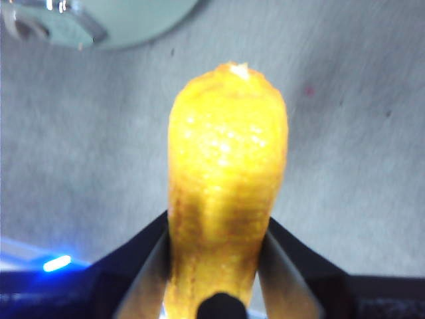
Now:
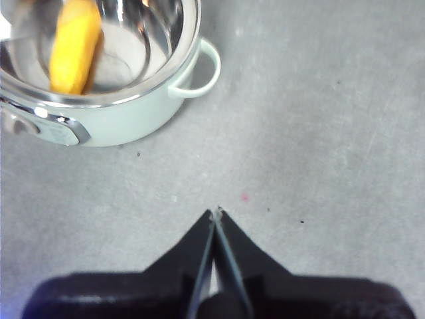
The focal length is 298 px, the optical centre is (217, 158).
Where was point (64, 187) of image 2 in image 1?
[100, 100]
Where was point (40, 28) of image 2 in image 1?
out of view
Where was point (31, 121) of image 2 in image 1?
[33, 19]
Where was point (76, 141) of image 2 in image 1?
[90, 40]
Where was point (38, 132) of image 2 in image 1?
[47, 34]
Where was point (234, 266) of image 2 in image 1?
on the gripper
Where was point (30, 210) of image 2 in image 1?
[72, 128]
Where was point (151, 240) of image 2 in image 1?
hidden
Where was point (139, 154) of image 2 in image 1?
[173, 53]
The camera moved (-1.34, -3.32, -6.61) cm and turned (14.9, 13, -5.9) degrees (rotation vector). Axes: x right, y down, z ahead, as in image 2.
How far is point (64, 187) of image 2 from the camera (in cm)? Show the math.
Match in image 1: (100, 100)
Lens distortion: small
With the camera's turn undone = (100, 100) rotated by (-14.9, -13, 5.9) degrees = (20, 160)
Shift in x = 20 - 64 = -44 px
Pixels from centre = 20 - 217 = -197 px
Depth = (focal length * move right - pixels from centre * move ahead) / shift = (298 * (-1.34) - (-197) * (-6.61)) / (-44) = (-399.32 - 1302.17) / (-44) = -1701.49 / (-44) = 38.7 cm
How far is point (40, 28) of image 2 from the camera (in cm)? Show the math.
Match in image 1: out of view, so can't triangulate
Depth: about 35.9 cm
